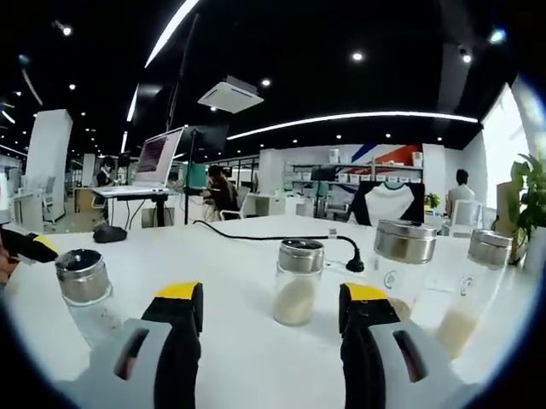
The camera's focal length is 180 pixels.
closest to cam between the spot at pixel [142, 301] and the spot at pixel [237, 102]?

the spot at pixel [142, 301]

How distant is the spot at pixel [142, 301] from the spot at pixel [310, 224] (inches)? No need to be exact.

29 inches

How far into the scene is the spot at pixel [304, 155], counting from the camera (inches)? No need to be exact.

213 inches

